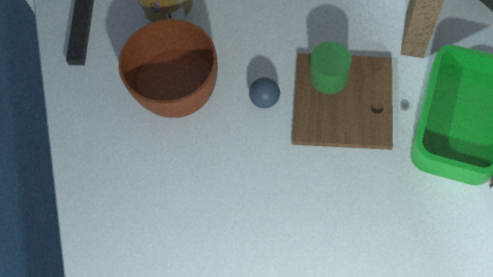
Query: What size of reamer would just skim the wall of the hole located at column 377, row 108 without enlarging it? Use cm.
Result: 1.6
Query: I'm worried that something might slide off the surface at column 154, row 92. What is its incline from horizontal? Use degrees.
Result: 0
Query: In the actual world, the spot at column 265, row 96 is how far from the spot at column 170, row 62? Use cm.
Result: 14.6
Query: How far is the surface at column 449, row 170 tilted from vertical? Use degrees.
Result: 1
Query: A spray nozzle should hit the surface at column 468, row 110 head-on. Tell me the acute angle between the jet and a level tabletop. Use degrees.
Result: 90
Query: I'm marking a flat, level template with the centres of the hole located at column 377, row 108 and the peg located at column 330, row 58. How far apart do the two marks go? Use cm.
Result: 7.5
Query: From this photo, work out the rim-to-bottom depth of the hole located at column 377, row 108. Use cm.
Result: 0.8
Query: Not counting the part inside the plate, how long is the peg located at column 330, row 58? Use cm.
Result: 4.5
